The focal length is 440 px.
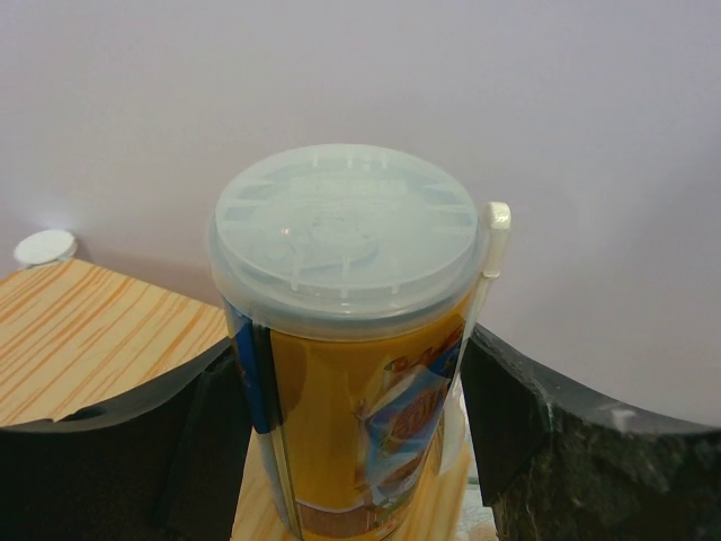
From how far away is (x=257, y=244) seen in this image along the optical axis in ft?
0.293

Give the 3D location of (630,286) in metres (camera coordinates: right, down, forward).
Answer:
(0.195, 0.008, 0.320)

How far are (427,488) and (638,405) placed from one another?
13.28 inches

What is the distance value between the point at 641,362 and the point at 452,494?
27.6 centimetres

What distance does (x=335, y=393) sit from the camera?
95 millimetres

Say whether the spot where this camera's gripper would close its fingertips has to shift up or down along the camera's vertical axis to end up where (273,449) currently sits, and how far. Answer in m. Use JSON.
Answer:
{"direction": "down", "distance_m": 0.030}

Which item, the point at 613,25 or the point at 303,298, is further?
the point at 613,25

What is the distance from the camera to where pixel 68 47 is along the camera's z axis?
227 millimetres

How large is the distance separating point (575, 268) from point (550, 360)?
110 millimetres

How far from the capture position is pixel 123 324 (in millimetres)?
261

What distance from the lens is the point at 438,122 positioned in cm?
24.3

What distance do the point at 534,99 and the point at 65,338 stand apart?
292 mm

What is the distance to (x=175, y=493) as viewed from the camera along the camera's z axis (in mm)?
76

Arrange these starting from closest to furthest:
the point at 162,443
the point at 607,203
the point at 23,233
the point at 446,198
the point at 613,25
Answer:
the point at 162,443
the point at 446,198
the point at 613,25
the point at 607,203
the point at 23,233

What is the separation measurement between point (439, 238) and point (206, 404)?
0.060 m

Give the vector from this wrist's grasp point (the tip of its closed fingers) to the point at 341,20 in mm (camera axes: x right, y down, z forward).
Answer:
(-10, -141, 61)

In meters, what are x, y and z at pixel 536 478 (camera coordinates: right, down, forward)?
(0.032, 0.038, 0.081)

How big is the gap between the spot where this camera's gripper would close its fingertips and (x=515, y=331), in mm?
246

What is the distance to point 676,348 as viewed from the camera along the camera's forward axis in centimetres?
36.8

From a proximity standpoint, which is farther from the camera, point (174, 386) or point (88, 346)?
point (88, 346)

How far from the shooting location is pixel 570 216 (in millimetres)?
281

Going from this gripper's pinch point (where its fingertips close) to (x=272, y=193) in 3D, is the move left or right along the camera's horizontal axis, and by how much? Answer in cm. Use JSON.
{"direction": "left", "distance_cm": 2.1}

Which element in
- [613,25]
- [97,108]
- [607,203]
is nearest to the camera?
[613,25]

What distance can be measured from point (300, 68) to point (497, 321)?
237mm

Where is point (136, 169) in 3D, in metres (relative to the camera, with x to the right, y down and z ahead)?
(-0.142, -0.066, 0.273)

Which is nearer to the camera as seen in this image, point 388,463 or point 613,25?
point 388,463

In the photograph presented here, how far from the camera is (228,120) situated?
0.814 ft
